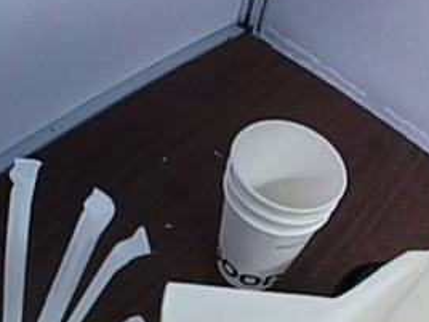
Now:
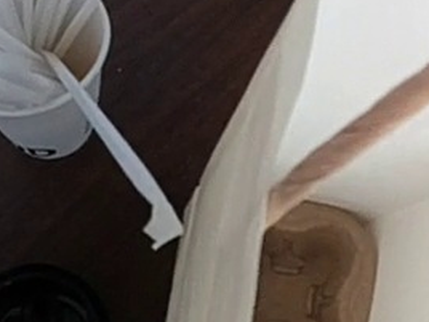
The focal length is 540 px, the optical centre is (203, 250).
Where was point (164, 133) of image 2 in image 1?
out of view
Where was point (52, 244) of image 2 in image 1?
out of view
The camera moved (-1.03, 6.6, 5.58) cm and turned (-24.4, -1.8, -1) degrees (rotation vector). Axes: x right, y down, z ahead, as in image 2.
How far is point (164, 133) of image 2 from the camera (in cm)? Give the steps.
Match in image 1: out of view, so can't triangulate
Depth by eye ≈ 36.8 cm
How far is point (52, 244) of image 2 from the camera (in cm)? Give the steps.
Match in image 1: out of view, so can't triangulate
Depth by eye ≈ 34.7 cm
